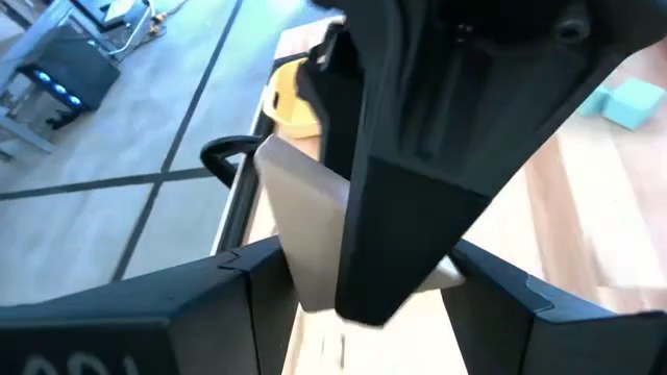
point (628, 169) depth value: 1.0 ft
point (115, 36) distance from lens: 10.4 ft
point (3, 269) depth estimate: 6.7 ft
